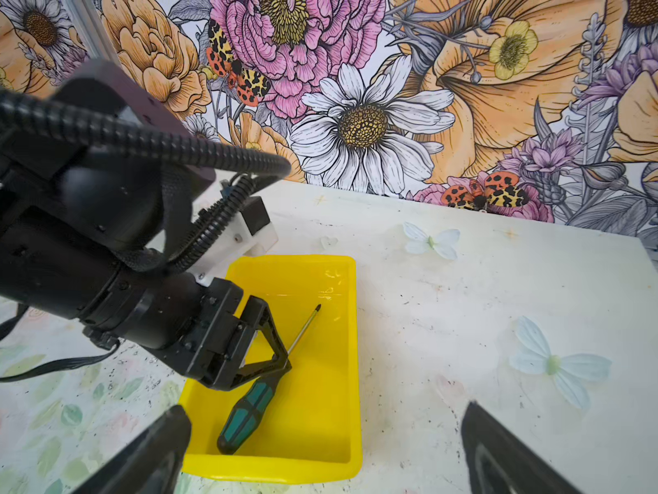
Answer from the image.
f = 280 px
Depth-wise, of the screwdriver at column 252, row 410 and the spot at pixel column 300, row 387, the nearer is the screwdriver at column 252, row 410.
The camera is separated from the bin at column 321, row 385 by 342 mm.
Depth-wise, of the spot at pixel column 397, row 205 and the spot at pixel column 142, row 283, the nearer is the spot at pixel column 142, row 283.
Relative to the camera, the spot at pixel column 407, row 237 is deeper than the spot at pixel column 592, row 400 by 212 mm.
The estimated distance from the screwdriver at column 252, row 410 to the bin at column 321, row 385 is 90 mm.
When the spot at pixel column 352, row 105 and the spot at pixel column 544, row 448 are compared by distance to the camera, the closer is the spot at pixel column 544, row 448.
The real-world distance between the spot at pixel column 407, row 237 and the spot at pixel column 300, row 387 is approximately 321 mm.
